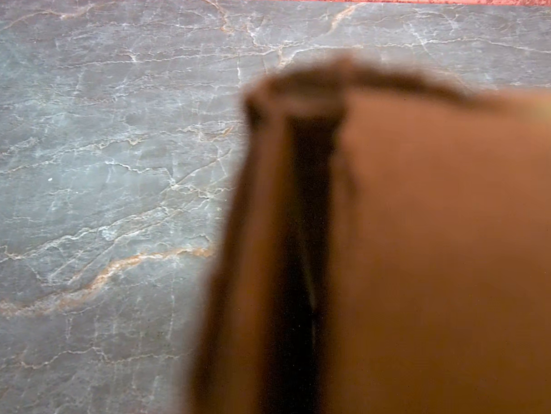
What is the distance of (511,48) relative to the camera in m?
0.234

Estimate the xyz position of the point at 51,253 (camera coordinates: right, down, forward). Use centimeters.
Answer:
(-13.8, 2.7, 20.9)

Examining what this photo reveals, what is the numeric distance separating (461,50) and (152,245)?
0.903ft

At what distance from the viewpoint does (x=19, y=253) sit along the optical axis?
21.3 centimetres

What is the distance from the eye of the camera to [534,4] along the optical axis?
276mm

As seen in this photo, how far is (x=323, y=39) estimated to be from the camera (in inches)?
10.65

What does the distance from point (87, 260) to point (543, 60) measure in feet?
1.176

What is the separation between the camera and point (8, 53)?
0.321 meters

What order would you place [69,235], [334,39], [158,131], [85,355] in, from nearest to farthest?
[85,355], [69,235], [158,131], [334,39]

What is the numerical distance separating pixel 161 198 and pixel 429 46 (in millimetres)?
243

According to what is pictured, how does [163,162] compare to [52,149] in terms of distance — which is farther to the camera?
[52,149]

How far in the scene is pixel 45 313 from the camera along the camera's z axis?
0.190 m

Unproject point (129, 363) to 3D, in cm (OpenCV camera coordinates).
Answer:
(-7.4, 7.6, 17.0)

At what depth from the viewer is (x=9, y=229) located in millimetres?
222

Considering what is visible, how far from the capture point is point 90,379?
0.556 feet

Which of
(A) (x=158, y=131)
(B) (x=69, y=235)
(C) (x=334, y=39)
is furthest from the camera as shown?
(C) (x=334, y=39)

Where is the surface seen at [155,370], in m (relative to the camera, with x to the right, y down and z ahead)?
(-0.060, 0.078, 0.166)

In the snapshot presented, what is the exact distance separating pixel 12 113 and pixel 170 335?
0.236 metres

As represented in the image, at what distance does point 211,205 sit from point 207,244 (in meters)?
0.025

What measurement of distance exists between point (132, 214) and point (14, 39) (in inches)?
10.08

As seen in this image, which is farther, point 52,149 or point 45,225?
point 52,149

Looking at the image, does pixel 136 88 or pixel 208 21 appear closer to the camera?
pixel 136 88

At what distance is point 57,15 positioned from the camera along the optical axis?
343mm
